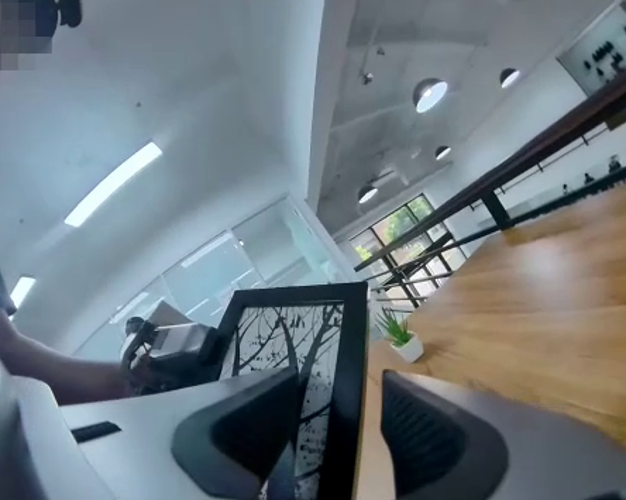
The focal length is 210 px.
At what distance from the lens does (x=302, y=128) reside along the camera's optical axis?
6.108 feet

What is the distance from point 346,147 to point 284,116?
101.66 inches

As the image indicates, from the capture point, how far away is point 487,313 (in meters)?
0.330

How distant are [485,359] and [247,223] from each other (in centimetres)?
288.8

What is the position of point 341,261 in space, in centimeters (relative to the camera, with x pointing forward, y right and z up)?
(271.9, 37.2, -14.4)

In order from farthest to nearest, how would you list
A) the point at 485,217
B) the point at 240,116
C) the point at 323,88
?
the point at 485,217
the point at 240,116
the point at 323,88

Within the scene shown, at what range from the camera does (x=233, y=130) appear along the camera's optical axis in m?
2.588

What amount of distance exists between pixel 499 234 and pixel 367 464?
85.6cm

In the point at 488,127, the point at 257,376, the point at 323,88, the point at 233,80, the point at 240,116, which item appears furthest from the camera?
the point at 488,127

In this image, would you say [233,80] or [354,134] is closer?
[233,80]

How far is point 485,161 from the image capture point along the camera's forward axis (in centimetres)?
456.5

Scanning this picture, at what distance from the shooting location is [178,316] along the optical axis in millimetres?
218

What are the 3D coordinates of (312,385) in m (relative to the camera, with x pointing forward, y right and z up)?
(0.096, -0.002, -0.068)

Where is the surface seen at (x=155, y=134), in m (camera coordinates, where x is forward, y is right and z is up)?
(1.992, -1.773, 1.308)

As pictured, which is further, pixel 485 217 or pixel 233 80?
pixel 485 217

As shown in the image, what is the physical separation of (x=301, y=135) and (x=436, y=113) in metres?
4.531

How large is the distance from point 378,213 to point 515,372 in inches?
219.15

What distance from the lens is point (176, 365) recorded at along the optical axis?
134mm

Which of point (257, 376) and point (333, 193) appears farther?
point (333, 193)

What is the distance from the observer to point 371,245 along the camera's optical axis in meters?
5.458

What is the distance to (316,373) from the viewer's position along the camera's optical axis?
3.72 inches

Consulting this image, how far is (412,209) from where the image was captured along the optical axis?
562.9 centimetres

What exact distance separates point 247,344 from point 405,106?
17.510 feet
